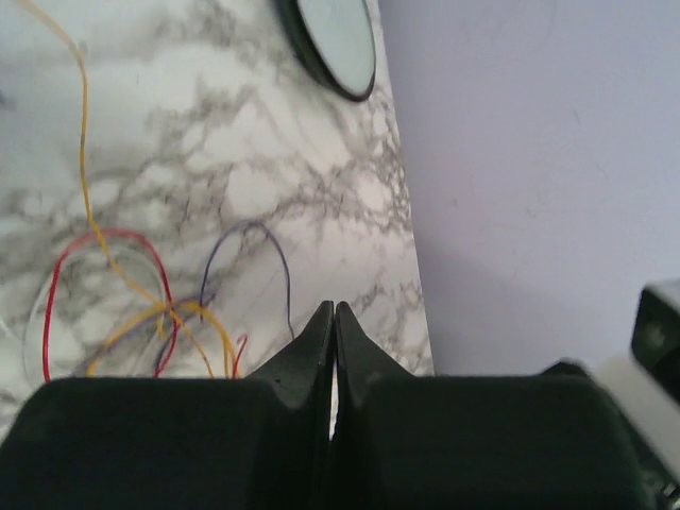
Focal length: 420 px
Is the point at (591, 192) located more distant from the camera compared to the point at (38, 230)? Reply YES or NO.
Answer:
YES
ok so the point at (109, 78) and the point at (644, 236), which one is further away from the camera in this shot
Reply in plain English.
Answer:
Between the point at (109, 78) and the point at (644, 236), the greater distance from the camera belongs to the point at (644, 236).
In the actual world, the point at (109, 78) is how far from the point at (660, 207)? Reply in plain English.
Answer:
The 3D distance between the point at (109, 78) and the point at (660, 207) comes to 27.4 in.
